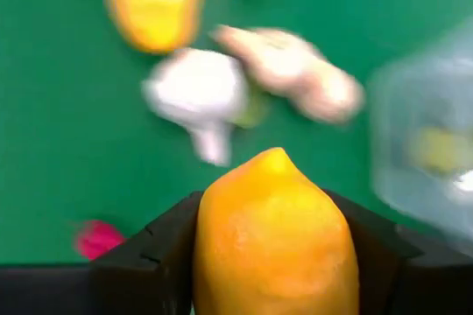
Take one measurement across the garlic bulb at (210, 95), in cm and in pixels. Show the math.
Actual size ≈ 5.7 cm
Opposite edges: (181, 125), (239, 67)
Size in pixels = √((239 - 181)² + (125 - 67)²) = 82 px
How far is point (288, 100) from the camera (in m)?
0.24
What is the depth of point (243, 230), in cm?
7.4
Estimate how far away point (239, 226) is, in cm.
7.4
